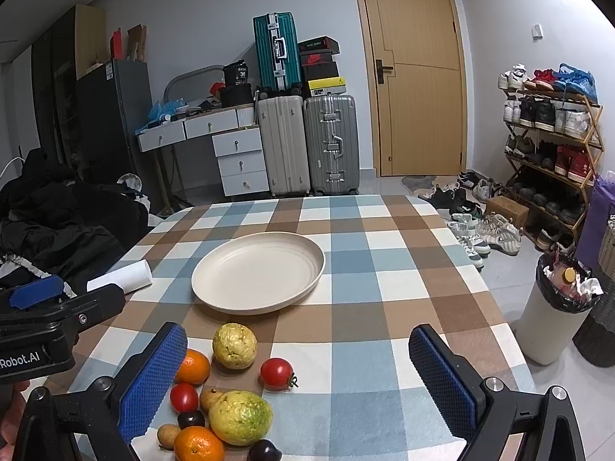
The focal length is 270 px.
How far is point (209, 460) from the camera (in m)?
0.15
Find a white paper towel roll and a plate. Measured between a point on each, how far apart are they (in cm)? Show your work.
White paper towel roll: at (132, 276), depth ≈ 38.6 cm
Plate: at (262, 273), depth ≈ 40.1 cm
Gap across the image ≈ 22.0 cm
Depth gap = 40.1 - 38.6 = 1.5 cm
Straight-line distance = √(gap across the image² + depth gap²) = √(22.0² + 1.5²) = 22.1 cm
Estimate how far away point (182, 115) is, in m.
1.63
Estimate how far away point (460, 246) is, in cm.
40.4
